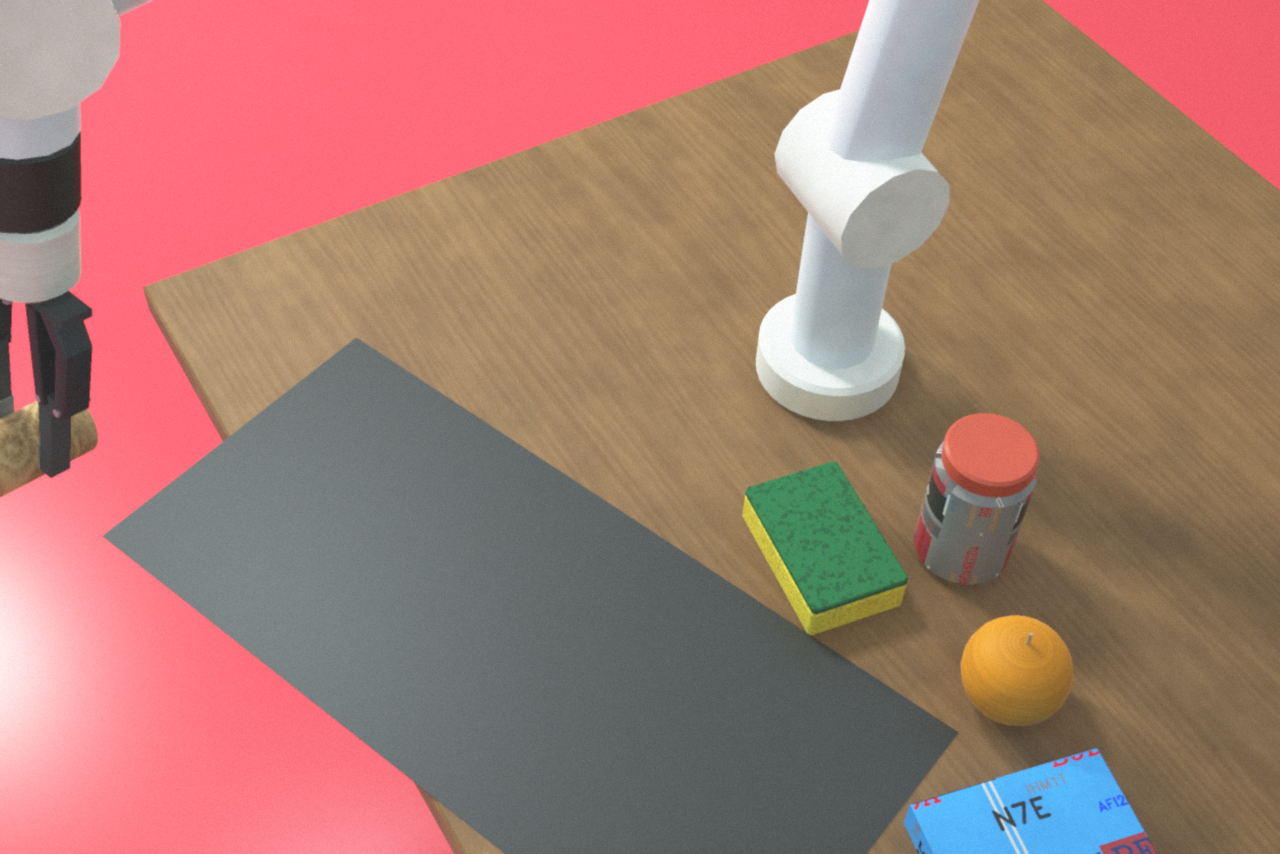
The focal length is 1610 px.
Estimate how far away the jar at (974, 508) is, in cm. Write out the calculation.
Real size ≈ 11.7 cm
Endpoints: (954, 582), (1000, 416)
Apparent size = √((1000 − 954)² + (582 − 416)²) = 172 px
Depth = focal length × real size / apparent size = 1610 × 11.7 / 172 = 109.5 cm
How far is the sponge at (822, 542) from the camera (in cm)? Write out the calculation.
Real size ≈ 10.9 cm
Endpoints: (786, 476), (864, 617)
Apparent size = √((864 − 786)² + (617 − 476)²) = 161 px
Depth = focal length × real size / apparent size = 1610 × 10.9 / 161 = 109.0 cm
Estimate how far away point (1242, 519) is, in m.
1.113
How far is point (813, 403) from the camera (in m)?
1.143
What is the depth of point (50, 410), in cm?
84.7
